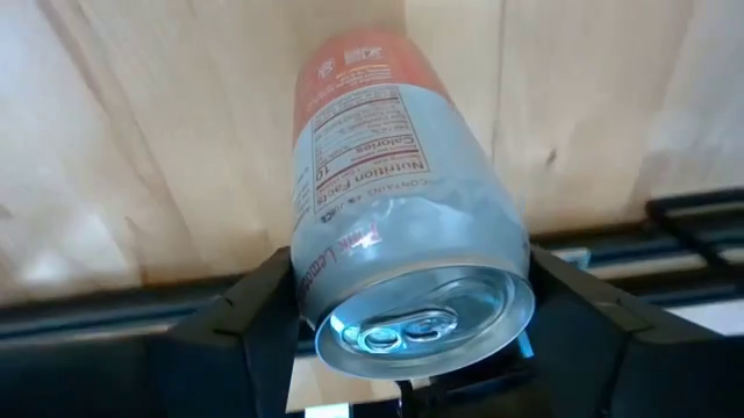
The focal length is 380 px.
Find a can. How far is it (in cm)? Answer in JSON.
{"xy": [412, 249], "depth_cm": 7.8}
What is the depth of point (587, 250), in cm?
23.4
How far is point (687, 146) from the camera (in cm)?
21.9
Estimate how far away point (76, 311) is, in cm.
24.1
